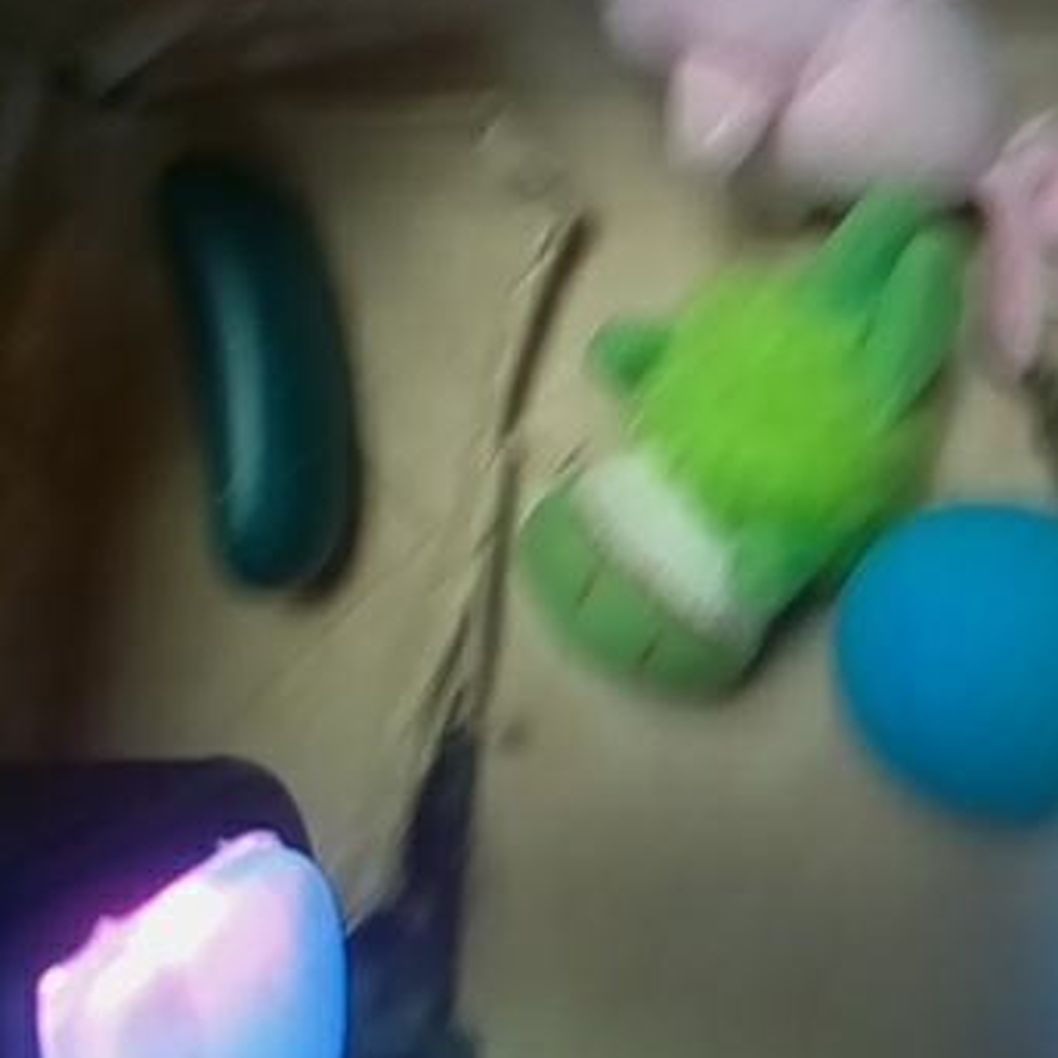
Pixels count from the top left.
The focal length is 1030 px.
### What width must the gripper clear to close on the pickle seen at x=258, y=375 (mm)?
about 25 mm

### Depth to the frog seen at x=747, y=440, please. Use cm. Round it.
about 13 cm

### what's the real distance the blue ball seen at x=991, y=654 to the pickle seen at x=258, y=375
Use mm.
about 116 mm

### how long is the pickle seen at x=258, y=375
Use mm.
about 73 mm

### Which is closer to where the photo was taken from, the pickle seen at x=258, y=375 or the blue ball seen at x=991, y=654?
the blue ball

